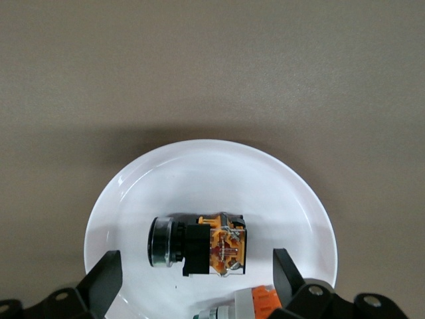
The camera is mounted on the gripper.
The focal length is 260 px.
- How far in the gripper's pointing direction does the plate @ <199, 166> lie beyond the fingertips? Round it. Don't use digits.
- three centimetres
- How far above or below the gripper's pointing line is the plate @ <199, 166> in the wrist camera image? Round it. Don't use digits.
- five centimetres up
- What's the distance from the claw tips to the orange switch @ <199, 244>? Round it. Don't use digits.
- one centimetre
